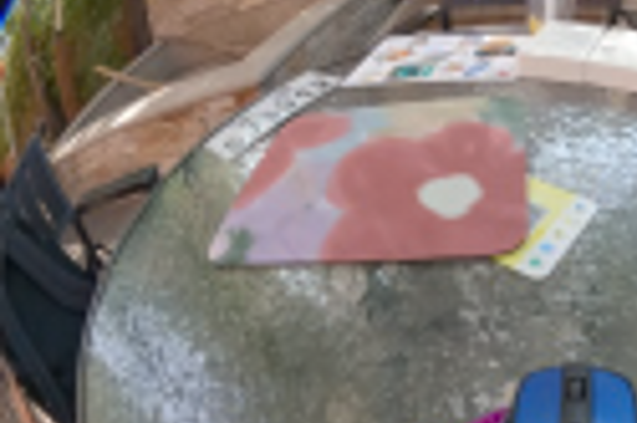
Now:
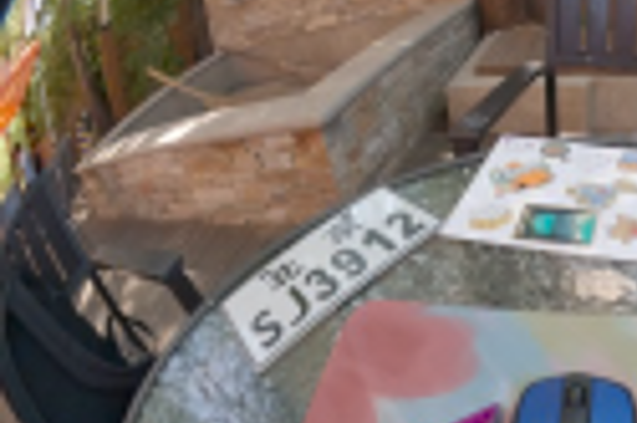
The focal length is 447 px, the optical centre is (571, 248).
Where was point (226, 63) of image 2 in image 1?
[165, 51]
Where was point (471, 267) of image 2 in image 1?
[356, 95]
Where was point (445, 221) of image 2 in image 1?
[344, 80]
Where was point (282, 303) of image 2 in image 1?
[243, 132]
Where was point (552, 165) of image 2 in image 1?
[416, 47]
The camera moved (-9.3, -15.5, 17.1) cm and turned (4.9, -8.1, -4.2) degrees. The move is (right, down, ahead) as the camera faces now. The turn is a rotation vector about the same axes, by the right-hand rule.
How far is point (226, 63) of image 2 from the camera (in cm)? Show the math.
Match in image 1: (165, 51)
Lens distortion: too large to triangulate
Depth ≈ 276.9 cm
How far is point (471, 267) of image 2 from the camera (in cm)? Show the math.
Match in image 1: (356, 95)
Lens distortion: too large to triangulate
Depth ≈ 29.4 cm
